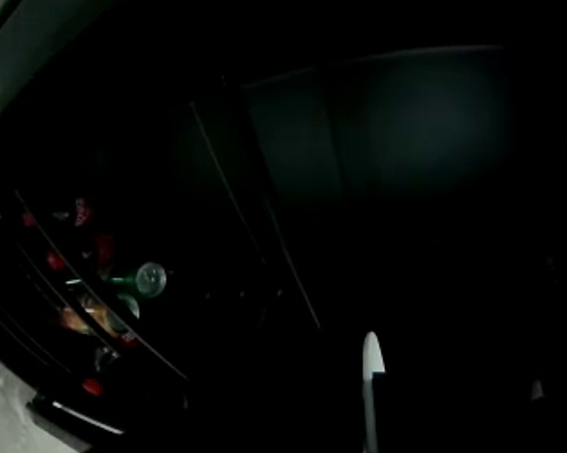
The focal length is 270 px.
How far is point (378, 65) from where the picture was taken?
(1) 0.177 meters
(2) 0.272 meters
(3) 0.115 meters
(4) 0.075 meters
2
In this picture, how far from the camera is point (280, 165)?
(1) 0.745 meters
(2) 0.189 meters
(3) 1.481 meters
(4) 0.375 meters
4
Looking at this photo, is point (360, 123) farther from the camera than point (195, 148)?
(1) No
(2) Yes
1
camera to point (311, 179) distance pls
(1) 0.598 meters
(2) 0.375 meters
2
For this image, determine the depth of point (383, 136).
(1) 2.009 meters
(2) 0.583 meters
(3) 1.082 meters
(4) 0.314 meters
4
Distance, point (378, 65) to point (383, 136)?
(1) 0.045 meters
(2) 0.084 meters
2
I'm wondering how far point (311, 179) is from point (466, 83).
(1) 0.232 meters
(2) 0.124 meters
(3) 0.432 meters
1
